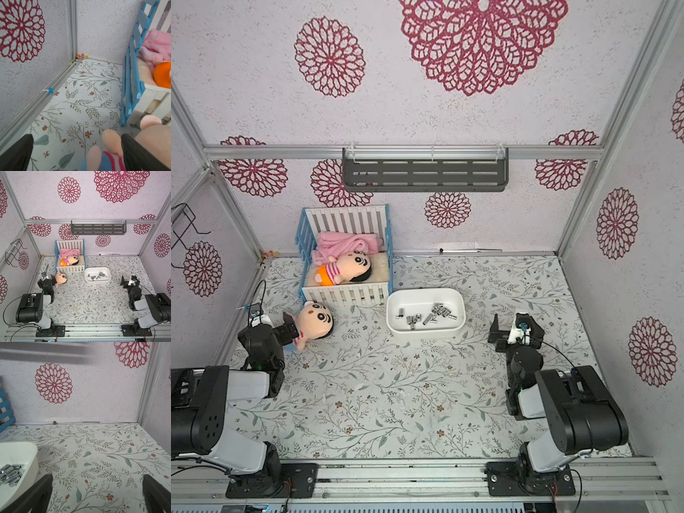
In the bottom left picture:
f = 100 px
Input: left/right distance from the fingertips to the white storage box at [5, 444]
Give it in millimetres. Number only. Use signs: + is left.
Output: +241
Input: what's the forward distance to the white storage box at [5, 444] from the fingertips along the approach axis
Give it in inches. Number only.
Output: 5.5
